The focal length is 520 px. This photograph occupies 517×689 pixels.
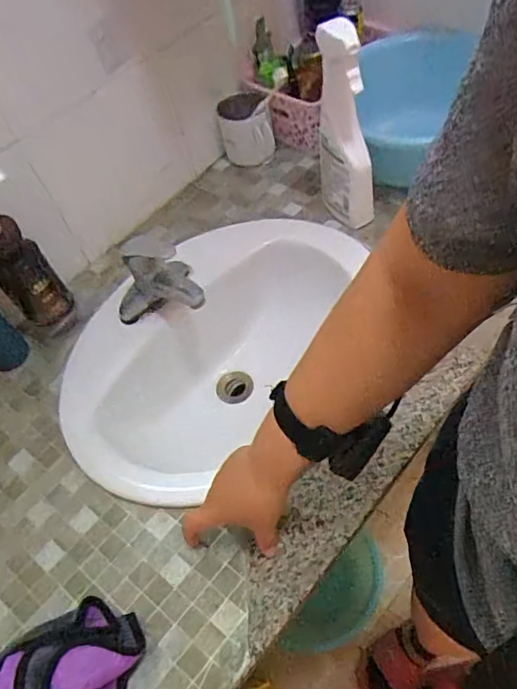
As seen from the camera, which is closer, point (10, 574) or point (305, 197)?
point (10, 574)

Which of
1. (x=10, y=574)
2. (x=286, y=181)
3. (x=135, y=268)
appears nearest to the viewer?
(x=10, y=574)

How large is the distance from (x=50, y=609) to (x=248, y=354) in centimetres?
45.0

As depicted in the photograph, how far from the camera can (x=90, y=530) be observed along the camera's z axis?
58.6 centimetres

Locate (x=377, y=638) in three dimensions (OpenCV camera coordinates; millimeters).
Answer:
(247, 612, 980)

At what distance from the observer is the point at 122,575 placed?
0.544m

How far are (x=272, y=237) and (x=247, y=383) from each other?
22.5 cm

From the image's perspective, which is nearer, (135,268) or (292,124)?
(135,268)

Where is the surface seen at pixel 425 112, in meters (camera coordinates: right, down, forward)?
(0.235, -0.314, 0.764)

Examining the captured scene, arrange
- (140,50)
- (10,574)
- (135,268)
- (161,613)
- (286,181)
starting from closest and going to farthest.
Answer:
(161,613) < (10,574) < (135,268) < (140,50) < (286,181)

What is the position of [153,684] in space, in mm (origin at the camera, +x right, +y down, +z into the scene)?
(-103, 333, 469)

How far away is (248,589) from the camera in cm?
51.1

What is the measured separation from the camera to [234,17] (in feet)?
2.674

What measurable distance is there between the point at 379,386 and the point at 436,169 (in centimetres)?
16.4

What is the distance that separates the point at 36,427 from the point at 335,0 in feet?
2.675

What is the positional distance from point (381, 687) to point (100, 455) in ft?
2.470

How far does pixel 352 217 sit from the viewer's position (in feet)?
2.591

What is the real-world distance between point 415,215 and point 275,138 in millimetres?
689

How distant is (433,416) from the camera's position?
59.2 centimetres

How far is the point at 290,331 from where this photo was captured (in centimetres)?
84.0

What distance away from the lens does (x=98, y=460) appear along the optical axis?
2.118 ft

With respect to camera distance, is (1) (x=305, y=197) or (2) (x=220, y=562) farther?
(1) (x=305, y=197)

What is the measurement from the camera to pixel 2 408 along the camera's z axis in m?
0.705
